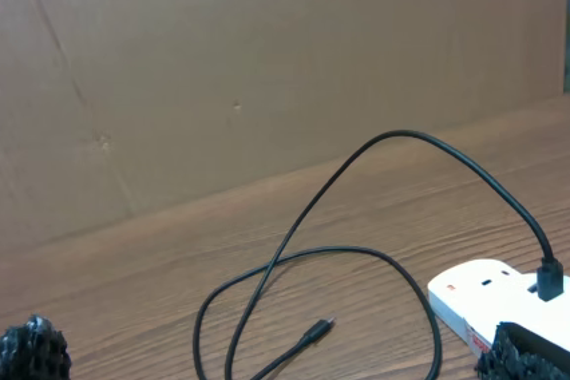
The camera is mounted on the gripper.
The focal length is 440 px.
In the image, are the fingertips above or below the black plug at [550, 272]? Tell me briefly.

The fingertips appear below the black plug at [550, 272] in the image.

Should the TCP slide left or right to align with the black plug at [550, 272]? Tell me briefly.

Right, no doubt.

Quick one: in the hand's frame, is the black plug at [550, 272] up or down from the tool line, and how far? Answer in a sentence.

Shift 83 mm down.

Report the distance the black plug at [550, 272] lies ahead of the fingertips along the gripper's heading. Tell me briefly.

142 mm in the pointing direction.

